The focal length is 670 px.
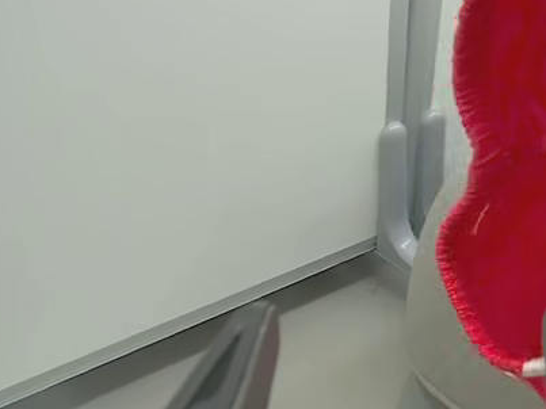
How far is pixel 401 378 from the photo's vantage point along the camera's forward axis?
76.3 centimetres

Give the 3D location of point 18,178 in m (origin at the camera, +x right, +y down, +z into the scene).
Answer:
(-0.213, -0.021, 0.611)

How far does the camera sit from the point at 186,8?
24.97 inches

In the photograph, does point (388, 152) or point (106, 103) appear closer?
point (106, 103)

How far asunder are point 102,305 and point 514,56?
1.923 feet

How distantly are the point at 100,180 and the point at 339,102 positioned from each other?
0.919ft

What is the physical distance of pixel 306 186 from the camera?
79.7 cm

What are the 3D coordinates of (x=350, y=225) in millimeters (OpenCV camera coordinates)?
(103, 26, 864)

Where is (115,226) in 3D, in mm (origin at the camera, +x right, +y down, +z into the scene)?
(-149, 23, 680)

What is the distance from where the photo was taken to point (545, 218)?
21.3cm

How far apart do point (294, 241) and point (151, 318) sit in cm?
19.5

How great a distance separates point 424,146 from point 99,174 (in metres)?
0.429

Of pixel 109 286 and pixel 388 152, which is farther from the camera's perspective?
pixel 388 152

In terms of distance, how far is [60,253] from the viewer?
659 mm

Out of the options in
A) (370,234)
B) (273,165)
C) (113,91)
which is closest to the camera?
(113,91)

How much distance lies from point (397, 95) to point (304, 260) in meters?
0.237

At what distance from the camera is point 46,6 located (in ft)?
1.875

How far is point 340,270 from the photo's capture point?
96.7 centimetres

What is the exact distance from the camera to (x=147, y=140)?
2.171 feet

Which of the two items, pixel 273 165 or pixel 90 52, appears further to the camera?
pixel 273 165

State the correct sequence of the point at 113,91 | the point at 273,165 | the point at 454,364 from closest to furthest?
the point at 454,364, the point at 113,91, the point at 273,165

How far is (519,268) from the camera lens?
22.4cm

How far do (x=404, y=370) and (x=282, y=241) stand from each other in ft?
0.711
